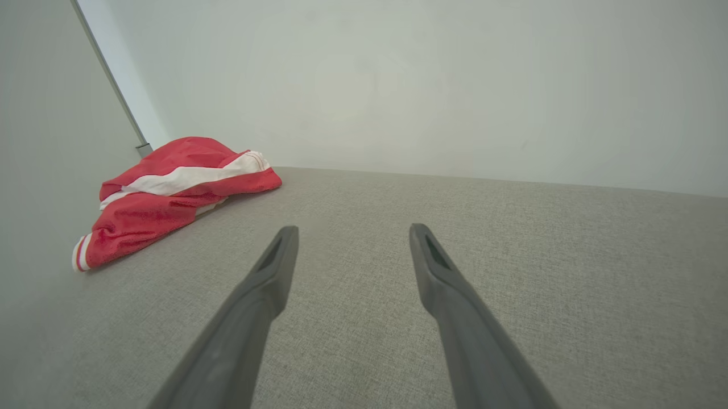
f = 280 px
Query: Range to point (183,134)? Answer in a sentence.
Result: The distance from the camera to point (183,134) is 959 millimetres.
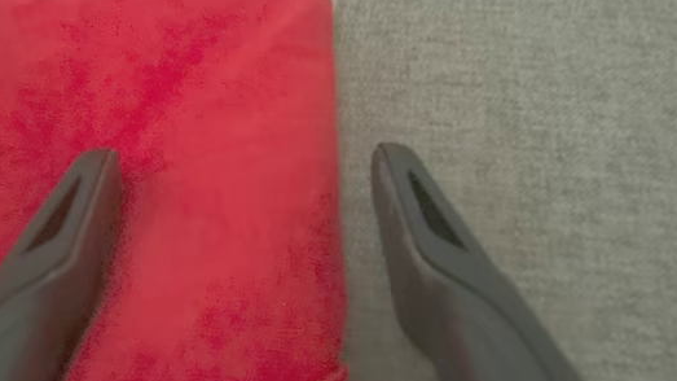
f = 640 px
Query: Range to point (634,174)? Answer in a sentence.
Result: The distance from the camera to point (634,174) is 121 millimetres.
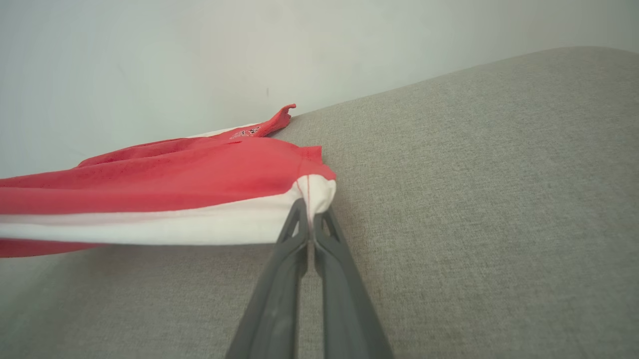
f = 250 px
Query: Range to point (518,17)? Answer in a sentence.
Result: The distance from the camera to point (518,17) is 381 millimetres.
